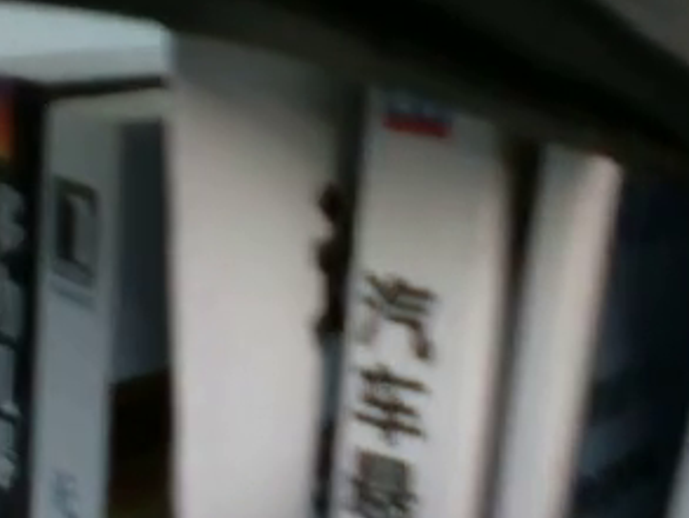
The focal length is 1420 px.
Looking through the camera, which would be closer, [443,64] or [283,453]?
[443,64]

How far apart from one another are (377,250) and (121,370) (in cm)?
4.0

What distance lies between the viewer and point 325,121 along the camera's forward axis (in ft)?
0.449

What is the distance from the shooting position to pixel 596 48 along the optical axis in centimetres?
10.1

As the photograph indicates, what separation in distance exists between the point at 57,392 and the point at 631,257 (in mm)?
68

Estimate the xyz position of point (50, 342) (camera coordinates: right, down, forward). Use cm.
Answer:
(-3.4, 1.0, 16.4)

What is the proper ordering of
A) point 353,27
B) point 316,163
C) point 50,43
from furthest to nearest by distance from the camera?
point 50,43, point 316,163, point 353,27

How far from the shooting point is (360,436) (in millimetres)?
142

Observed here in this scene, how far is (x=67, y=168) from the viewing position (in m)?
0.158

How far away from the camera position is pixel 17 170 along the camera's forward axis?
16.3 centimetres

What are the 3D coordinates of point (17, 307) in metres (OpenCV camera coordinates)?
(-0.039, 0.006, 0.167)

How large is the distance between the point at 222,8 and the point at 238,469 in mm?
54

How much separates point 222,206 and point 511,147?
27 millimetres

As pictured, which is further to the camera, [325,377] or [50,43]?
[50,43]

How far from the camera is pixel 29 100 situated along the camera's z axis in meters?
0.160

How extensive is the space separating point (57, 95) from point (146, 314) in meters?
0.027

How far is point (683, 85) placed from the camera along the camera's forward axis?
103 millimetres

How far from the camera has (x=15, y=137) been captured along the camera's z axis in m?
0.162

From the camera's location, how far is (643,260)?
0.471 feet

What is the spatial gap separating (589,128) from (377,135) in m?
0.026

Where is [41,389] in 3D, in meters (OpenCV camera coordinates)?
(-0.036, 0.016, 0.167)

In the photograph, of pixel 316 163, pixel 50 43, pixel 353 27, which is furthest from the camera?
pixel 50 43
